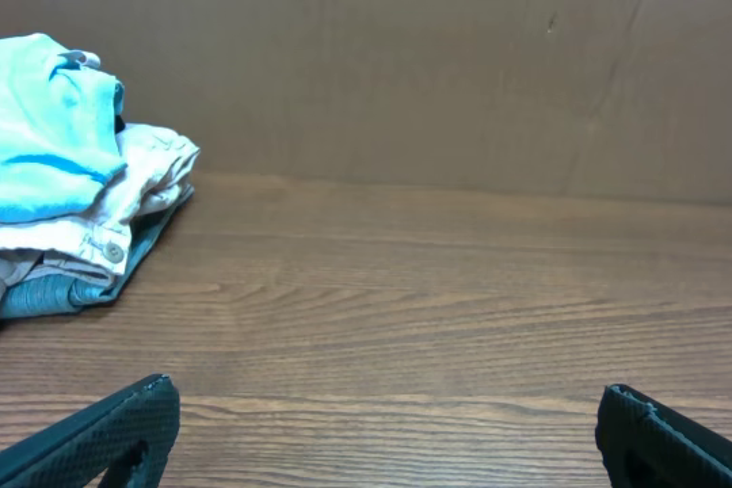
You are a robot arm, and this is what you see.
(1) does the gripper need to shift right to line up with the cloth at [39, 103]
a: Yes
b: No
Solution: b
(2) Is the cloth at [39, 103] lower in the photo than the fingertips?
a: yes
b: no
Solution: b
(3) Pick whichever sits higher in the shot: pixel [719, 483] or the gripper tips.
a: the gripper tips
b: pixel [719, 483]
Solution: a
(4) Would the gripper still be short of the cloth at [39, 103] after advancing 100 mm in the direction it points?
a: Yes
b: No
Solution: a
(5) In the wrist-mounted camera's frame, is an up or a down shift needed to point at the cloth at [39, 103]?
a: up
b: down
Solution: a
